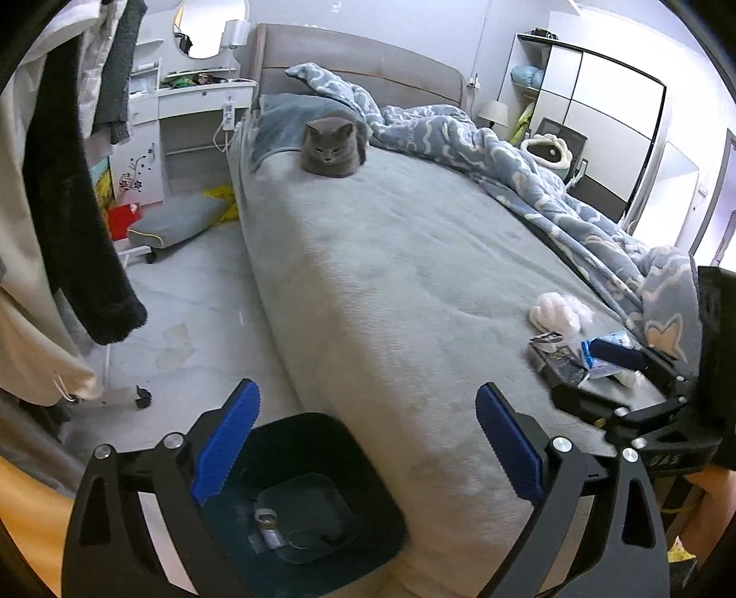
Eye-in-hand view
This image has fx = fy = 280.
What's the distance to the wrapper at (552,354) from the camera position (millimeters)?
Roughly 243 millimeters from the viewpoint.

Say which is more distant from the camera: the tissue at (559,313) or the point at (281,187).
Farther: the point at (281,187)

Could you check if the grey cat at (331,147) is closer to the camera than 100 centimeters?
Yes.

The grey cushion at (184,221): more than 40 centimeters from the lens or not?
Yes.

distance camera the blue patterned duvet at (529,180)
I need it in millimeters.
Roughly 624 millimeters.

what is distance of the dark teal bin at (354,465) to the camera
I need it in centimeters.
Somewhere near 35.3 centimeters.

